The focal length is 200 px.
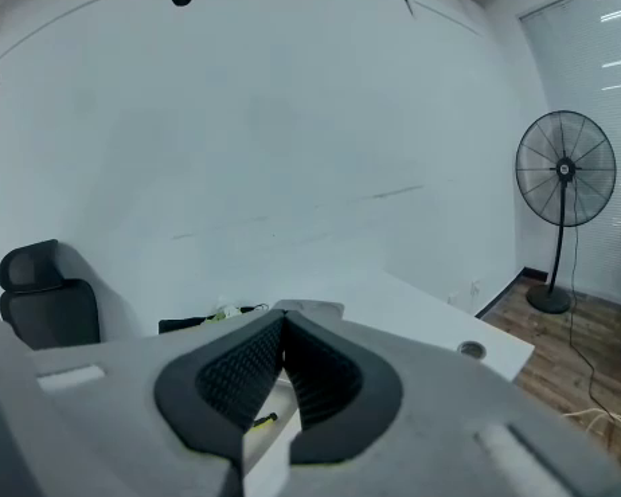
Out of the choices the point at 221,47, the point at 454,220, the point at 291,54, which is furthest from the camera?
the point at 454,220

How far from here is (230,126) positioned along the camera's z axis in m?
0.529

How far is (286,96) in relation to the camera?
556mm

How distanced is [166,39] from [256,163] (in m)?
0.571

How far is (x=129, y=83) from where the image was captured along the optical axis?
0.367m

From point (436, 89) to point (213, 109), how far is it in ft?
3.410

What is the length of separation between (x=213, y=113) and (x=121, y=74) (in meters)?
0.380

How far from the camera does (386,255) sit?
84.8cm

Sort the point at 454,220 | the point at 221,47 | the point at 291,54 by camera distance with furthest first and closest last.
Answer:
the point at 454,220 → the point at 291,54 → the point at 221,47

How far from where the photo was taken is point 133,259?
0.534 meters

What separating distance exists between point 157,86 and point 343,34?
2.433 ft

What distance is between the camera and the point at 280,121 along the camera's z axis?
0.575 m

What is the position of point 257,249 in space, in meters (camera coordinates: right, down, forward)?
(-0.176, 0.005, 0.663)

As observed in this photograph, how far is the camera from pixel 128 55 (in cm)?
32.5

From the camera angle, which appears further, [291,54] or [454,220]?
[454,220]

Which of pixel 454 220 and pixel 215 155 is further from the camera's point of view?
pixel 454 220

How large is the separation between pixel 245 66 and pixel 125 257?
2.506 ft

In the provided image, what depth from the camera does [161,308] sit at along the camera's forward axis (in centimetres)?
60.4

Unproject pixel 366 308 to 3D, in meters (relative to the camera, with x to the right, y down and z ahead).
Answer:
(0.175, 0.190, 0.636)

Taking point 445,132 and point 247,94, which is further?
point 445,132

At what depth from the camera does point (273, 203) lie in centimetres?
64.1

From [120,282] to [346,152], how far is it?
0.931 meters

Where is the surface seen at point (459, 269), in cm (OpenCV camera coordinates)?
(85.9, 14.6, 106.9)
